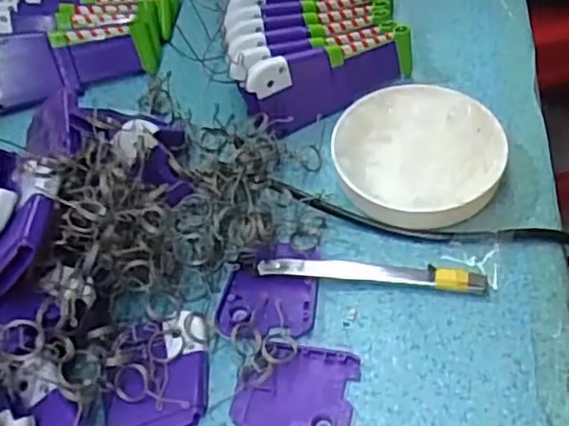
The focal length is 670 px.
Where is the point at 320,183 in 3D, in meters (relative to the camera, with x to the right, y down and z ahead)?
(0.025, -0.020, 0.426)

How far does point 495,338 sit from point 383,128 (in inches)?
6.07

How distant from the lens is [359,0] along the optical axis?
1.561ft

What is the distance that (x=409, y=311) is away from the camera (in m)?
0.36

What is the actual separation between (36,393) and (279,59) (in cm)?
22.8

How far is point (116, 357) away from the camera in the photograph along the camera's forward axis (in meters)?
0.34

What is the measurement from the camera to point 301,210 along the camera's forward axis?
40.4cm

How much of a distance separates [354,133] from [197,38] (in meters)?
0.16

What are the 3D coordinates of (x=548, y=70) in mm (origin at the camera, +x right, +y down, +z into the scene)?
(379, -205, 895)

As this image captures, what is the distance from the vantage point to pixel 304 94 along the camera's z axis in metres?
0.44

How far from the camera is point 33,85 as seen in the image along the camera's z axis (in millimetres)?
491

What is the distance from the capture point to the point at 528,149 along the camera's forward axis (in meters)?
0.42

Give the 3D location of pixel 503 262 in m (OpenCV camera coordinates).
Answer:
(0.127, 0.028, 0.368)

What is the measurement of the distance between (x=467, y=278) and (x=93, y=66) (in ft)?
1.01

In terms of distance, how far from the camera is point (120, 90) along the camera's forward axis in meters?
0.50

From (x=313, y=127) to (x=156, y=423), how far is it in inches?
8.21

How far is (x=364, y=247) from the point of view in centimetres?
39.1

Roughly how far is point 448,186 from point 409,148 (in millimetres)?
38
